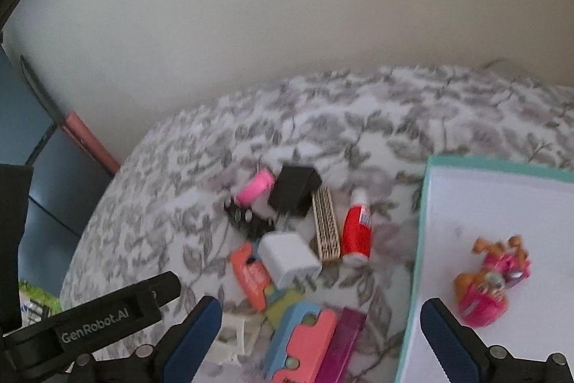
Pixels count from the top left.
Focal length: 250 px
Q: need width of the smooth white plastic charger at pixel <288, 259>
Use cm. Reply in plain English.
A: The smooth white plastic charger at pixel <288, 259> is roughly 4.2 centimeters across.
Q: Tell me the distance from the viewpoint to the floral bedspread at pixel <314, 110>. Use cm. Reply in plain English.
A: The camera is separated from the floral bedspread at pixel <314, 110> by 36.0 centimeters.
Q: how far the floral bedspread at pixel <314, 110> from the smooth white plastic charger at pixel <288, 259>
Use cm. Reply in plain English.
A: Measured in 3D, the distance from the floral bedspread at pixel <314, 110> to the smooth white plastic charger at pixel <288, 259> is 26.1 centimeters.
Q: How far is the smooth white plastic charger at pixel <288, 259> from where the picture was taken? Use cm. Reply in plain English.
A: The z-distance from the camera to the smooth white plastic charger at pixel <288, 259> is 20.0 centimeters.
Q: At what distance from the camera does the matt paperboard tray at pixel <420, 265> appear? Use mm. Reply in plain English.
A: The range from the camera to the matt paperboard tray at pixel <420, 265> is 179 millimeters.
